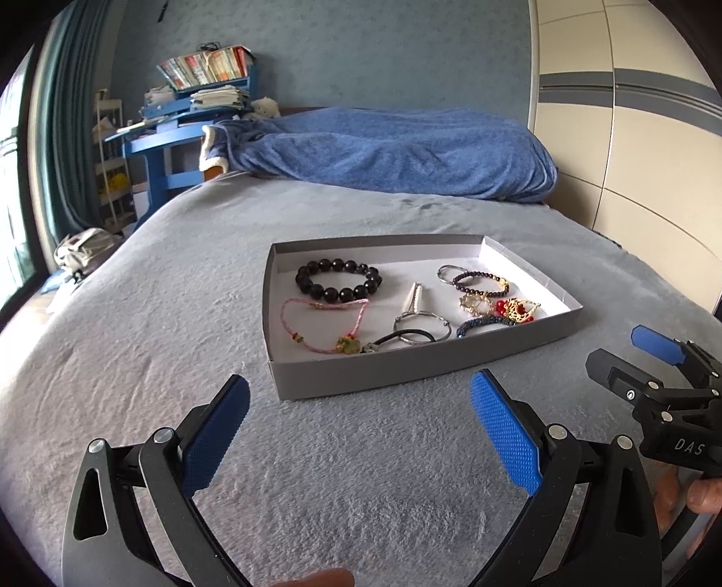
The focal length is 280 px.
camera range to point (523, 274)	30.3 cm
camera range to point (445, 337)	22.1 cm
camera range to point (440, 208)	64.2 cm
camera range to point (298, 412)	16.1 cm
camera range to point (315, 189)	75.9 cm
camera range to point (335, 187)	82.5 cm
